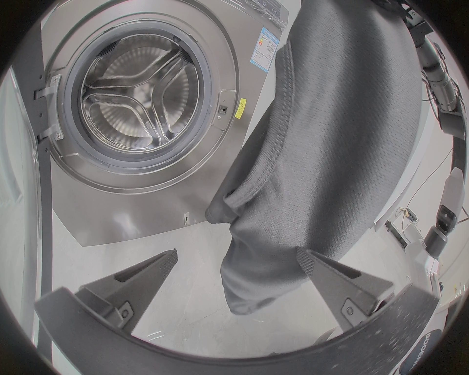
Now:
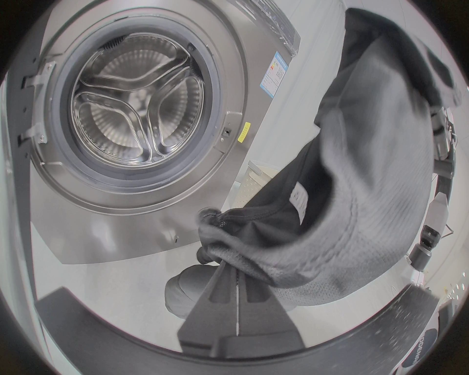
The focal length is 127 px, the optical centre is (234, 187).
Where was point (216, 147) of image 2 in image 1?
[215, 125]
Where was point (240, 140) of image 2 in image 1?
[238, 116]
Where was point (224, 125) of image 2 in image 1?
[220, 103]
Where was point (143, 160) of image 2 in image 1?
[154, 147]
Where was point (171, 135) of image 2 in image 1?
[178, 122]
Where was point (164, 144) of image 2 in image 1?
[172, 131]
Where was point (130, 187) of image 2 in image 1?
[139, 168]
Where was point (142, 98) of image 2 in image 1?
[146, 91]
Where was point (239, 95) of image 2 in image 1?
[231, 74]
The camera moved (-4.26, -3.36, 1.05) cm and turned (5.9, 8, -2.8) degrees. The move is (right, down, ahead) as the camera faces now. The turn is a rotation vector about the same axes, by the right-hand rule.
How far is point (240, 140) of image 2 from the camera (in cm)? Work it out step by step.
In image 1: (238, 116)
Lens distortion: too large to triangulate
Depth by eye ~ 32.4 cm
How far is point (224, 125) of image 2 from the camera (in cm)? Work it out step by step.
In image 1: (220, 103)
Lens distortion: too large to triangulate
Depth by eye ~ 28.0 cm
